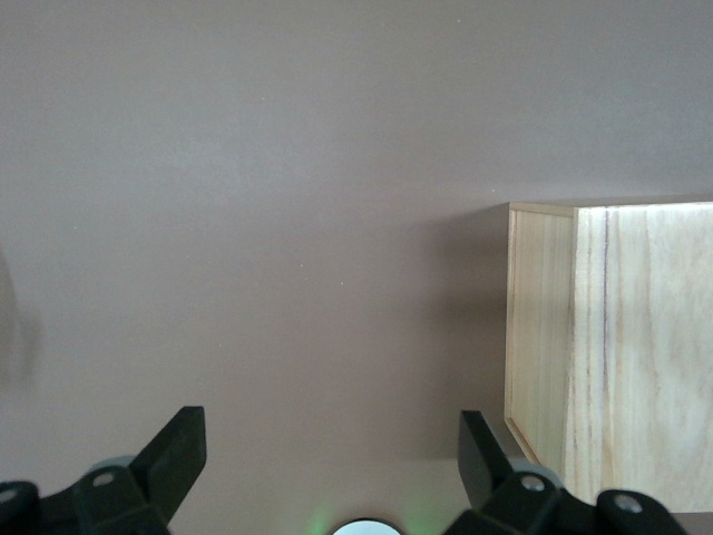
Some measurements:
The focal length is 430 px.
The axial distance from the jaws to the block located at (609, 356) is 28.1 centimetres.
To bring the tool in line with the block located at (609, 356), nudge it right.
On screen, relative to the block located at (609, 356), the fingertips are lower.
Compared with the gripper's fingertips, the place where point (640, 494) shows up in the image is lower.
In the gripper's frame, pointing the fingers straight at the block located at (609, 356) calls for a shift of 27.1 centimetres right and 5.0 centimetres down.
